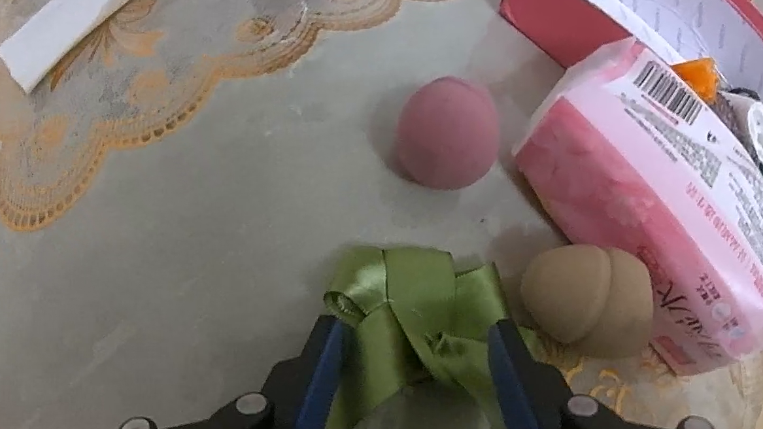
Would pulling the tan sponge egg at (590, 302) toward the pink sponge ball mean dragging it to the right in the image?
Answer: No
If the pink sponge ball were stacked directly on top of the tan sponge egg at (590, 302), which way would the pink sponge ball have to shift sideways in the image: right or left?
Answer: Right
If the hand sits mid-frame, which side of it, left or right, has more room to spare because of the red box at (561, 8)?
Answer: Left
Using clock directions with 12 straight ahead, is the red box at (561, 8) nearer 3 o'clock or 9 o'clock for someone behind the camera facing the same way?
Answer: 3 o'clock
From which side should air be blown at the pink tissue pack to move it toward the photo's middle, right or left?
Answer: Right
